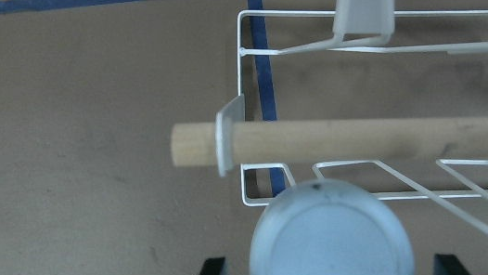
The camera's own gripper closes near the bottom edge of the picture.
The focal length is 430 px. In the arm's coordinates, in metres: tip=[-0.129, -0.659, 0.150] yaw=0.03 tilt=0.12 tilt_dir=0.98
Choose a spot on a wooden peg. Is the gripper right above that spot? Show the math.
Wooden peg: at (388, 138)
Going straight down, the gripper lands at: (328, 273)
Gap right in the picture ≈ 0.017 m
Gap up in the picture ≈ 0.051 m
Picture right, in the arm's axes = (cos(yaw), sin(yaw)) = (cos(0.03), sin(0.03)) = (1.000, 0.030)
Picture up, in the arm's axes = (-sin(yaw), cos(yaw)) = (-0.030, 1.000)
Move = gap right * picture right + gap up * picture up = 0.017 * (1.000, 0.030) + 0.051 * (-0.030, 1.000) = (0.015, 0.052) m
Target = tip + move = (-0.129, -0.659) + (0.015, 0.052) = (-0.114, -0.607) m
Distance to move = sqrt(0.015^2 + 0.052^2) = 0.054 m
Lined up (within 0.02 m)? 0.054 >= 0.02, so no
